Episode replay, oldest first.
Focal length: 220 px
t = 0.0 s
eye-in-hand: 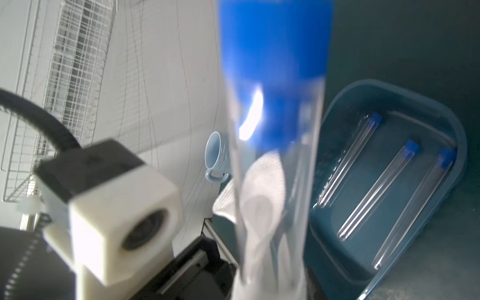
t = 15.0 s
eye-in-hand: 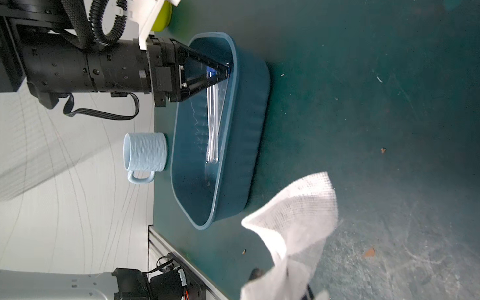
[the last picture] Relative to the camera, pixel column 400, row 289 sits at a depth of 6in.
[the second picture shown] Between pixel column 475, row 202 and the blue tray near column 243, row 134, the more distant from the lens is the blue tray near column 243, row 134.
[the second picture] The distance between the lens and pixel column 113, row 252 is 29in.
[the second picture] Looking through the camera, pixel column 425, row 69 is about 6in away.
